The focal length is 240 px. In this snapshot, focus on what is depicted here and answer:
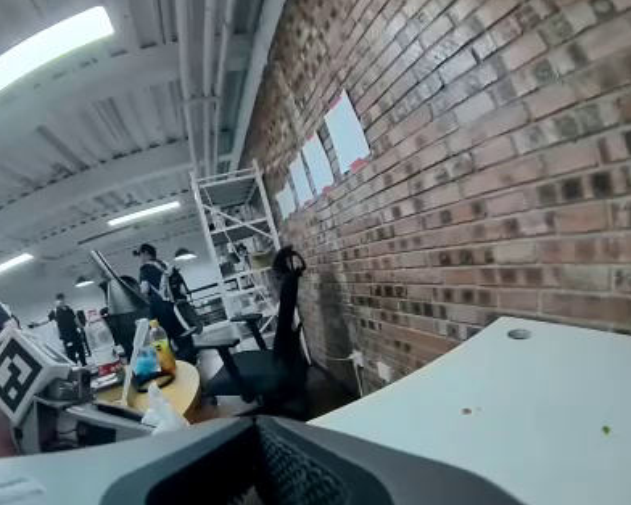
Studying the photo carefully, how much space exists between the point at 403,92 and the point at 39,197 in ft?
13.831

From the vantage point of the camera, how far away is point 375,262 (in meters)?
1.109

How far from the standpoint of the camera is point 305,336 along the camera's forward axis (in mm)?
2217

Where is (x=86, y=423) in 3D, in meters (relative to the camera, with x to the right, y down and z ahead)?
(-0.187, 0.140, 0.110)

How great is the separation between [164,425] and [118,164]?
12.374 ft

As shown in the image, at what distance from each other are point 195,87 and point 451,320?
2387 mm

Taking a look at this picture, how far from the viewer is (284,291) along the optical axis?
1131 millimetres

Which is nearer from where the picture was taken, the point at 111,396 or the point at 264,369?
the point at 111,396

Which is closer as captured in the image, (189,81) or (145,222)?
(189,81)

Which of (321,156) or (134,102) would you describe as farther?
(134,102)

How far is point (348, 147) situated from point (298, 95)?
1.740 feet

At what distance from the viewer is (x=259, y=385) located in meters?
1.131

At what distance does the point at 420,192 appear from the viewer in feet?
2.673

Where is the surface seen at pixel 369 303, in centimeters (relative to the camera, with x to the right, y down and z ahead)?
(27.3, 24.5, 120.6)

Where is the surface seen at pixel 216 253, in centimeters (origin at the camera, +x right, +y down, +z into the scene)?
(-92.3, -1.3, 215.4)

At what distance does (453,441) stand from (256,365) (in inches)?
48.95

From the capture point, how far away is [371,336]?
1233 millimetres

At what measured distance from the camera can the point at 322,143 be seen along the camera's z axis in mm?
1249

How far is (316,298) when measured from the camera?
1793mm

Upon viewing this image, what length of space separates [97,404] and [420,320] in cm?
99.6

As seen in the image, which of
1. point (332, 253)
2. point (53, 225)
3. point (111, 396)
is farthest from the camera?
point (53, 225)

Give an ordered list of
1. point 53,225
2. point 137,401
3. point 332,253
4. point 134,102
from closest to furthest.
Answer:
point 137,401 → point 332,253 → point 134,102 → point 53,225

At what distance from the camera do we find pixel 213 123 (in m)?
2.326
